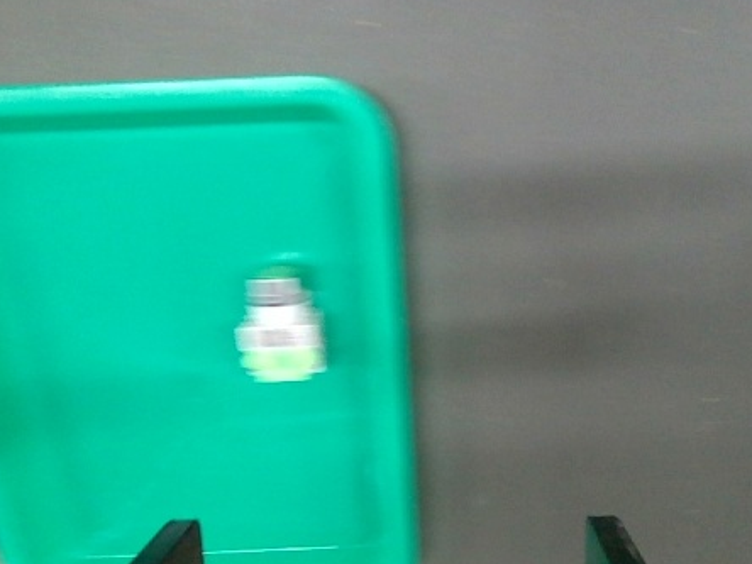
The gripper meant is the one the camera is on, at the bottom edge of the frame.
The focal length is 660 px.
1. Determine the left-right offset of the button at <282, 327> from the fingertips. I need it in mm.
77 mm to the left.
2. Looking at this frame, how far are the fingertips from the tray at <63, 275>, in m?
It's 0.310 m.
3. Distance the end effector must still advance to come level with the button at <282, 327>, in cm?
Roughly 20.4 cm ahead of the tips.
